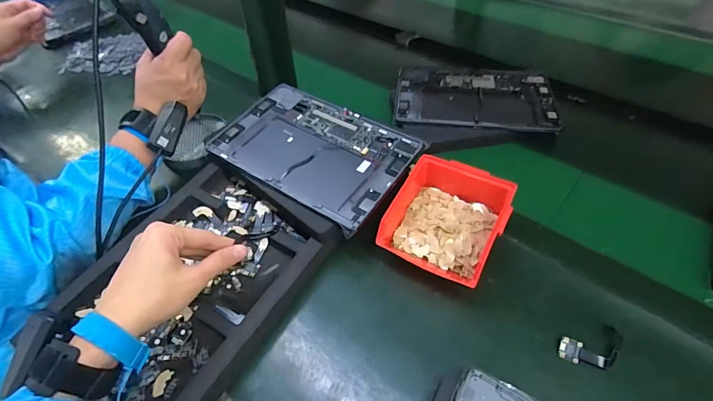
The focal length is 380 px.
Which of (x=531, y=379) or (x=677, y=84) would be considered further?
(x=677, y=84)

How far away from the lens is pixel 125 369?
0.318 meters

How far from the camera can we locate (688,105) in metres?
1.323

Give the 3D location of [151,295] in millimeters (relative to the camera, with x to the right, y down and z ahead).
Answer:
(-174, 81, 326)

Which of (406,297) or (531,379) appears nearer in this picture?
(531,379)

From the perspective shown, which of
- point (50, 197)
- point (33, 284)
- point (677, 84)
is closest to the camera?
point (33, 284)

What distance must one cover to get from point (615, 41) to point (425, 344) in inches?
45.66

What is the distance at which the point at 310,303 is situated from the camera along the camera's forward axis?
445 millimetres

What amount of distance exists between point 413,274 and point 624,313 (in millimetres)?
222

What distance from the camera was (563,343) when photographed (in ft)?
1.275

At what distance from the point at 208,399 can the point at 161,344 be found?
0.282ft

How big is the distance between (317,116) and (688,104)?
56.58 inches

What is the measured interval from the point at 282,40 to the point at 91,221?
1.171 ft

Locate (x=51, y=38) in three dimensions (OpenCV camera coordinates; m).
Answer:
(-0.679, -0.360, 0.852)

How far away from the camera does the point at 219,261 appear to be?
38.8 cm

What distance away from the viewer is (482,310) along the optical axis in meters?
0.422

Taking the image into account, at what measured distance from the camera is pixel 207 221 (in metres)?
0.502

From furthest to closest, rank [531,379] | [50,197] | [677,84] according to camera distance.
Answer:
[677,84]
[50,197]
[531,379]

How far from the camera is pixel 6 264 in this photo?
40.2 centimetres

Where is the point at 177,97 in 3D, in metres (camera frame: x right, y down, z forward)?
(-0.248, -0.143, 0.532)

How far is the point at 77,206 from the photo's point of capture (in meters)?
0.440

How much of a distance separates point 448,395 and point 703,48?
1.303m

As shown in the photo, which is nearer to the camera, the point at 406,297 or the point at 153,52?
the point at 406,297
